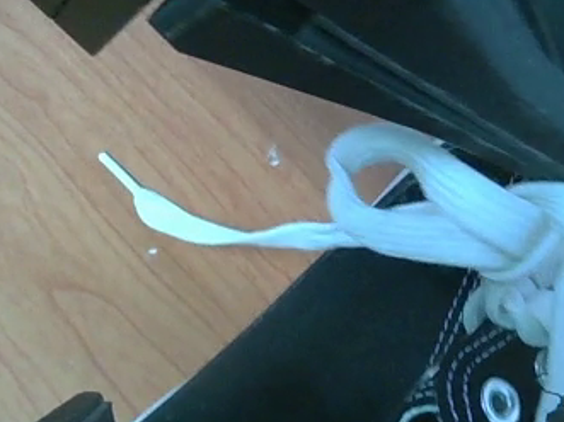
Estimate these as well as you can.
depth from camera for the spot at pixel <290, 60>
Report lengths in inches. 3.7 inches
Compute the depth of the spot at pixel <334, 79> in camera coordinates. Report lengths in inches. 3.8 inches
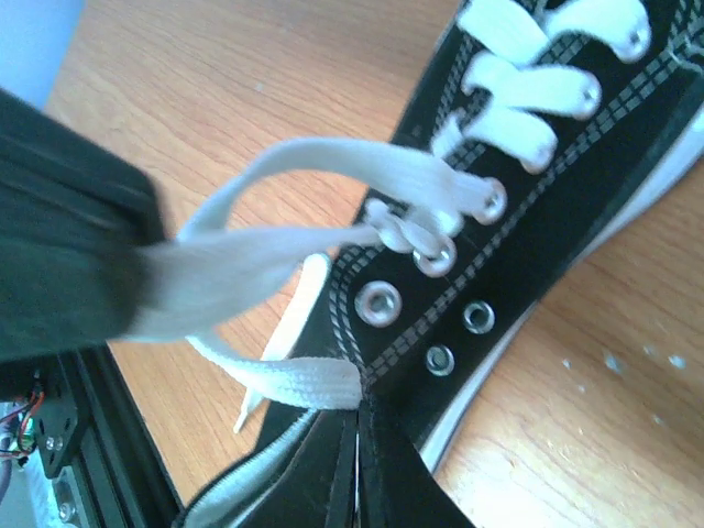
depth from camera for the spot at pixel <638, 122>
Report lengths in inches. 4.0 inches
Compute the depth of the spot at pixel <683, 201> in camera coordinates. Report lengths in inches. 4.8 inches
